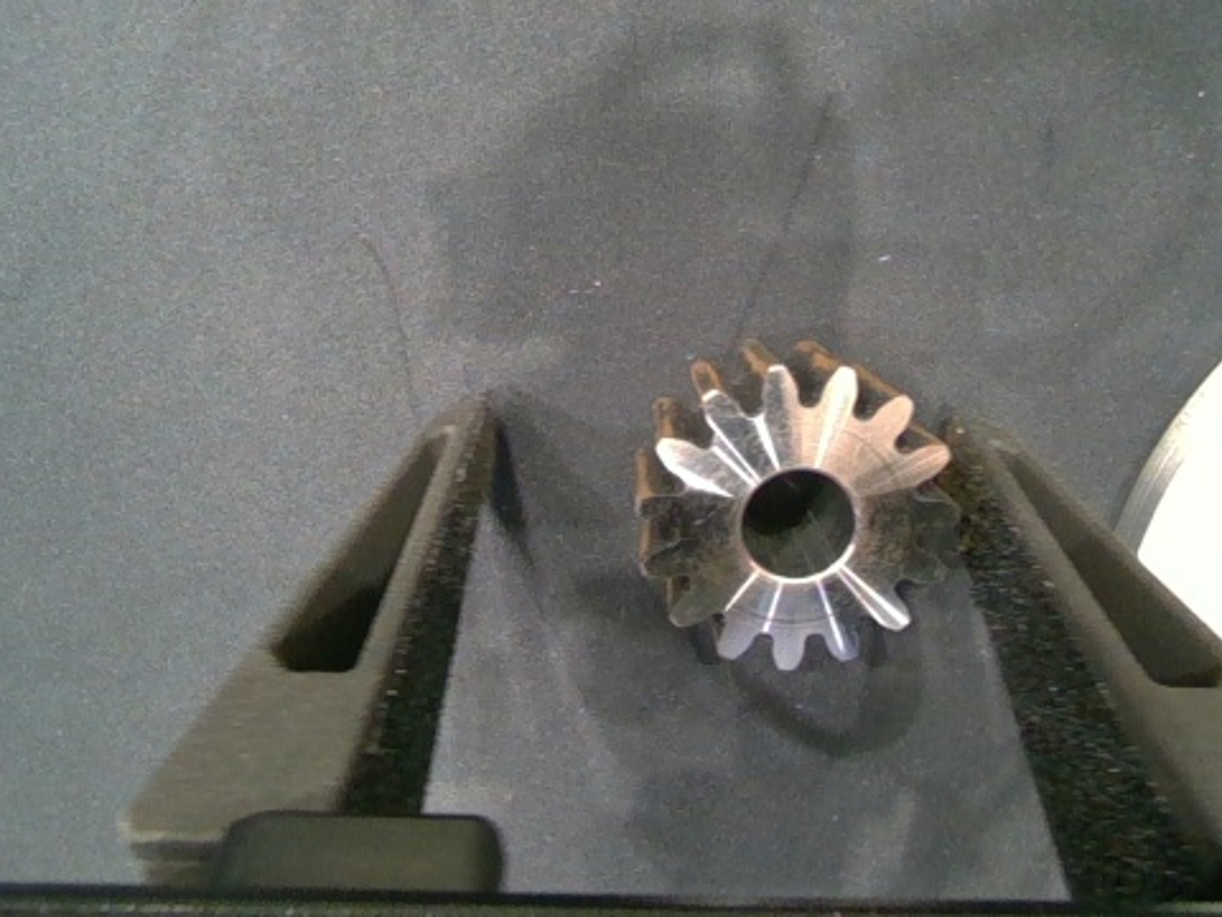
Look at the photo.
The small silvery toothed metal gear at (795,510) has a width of 4.3 centimeters.
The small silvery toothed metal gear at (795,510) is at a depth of 12.0 centimeters.
